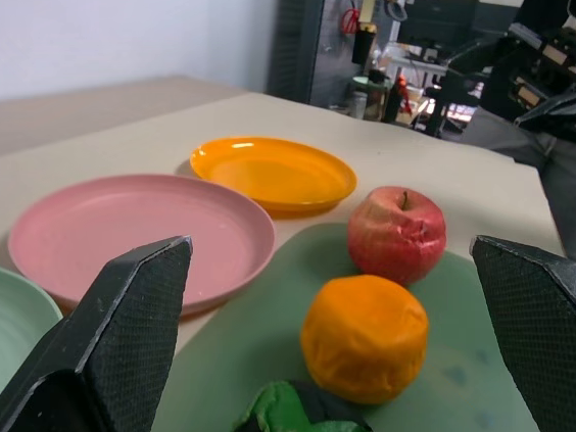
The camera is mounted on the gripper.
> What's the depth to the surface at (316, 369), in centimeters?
I'd say 20.8 cm.
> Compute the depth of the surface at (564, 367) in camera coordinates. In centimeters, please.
6.7 cm, roughly.
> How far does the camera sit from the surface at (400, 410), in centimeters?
21.9 cm.
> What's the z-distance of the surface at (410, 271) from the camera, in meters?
Roughly 0.298 m.
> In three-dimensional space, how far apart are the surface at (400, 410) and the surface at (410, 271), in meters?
0.107 m or so.
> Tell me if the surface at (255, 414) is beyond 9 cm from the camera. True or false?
True.
